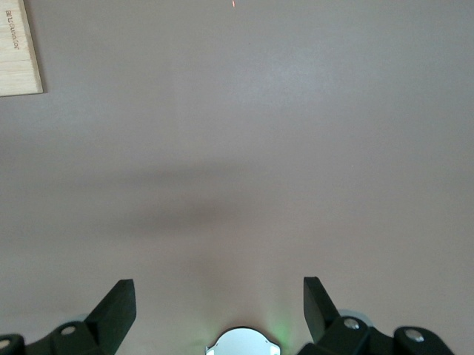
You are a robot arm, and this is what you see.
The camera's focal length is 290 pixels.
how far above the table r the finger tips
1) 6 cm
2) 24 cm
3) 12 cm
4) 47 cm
4
